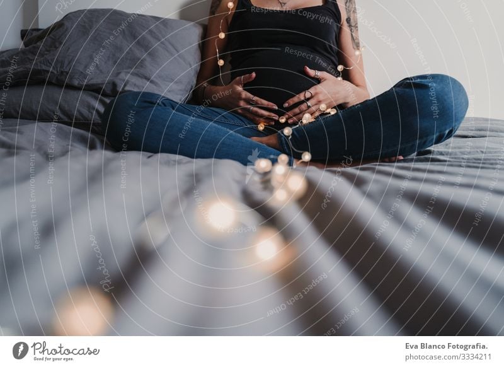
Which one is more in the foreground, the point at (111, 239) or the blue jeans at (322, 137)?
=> The point at (111, 239)
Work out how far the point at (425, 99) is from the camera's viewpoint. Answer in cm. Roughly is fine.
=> 105 centimeters
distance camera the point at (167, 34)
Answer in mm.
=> 1540 millimeters
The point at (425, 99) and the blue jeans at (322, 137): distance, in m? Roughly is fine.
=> 0.24 meters
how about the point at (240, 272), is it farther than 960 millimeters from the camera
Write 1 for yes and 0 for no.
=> 0
